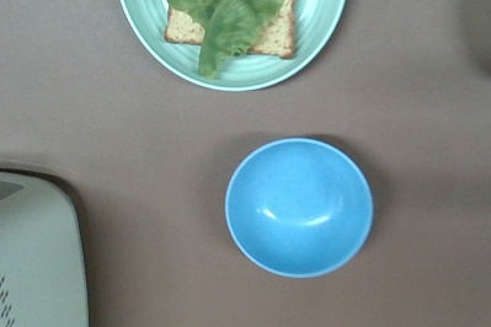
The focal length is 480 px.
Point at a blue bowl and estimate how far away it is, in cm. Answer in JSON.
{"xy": [299, 197], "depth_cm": 47.7}
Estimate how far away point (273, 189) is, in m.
0.47
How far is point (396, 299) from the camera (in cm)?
52.0
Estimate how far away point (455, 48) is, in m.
0.43
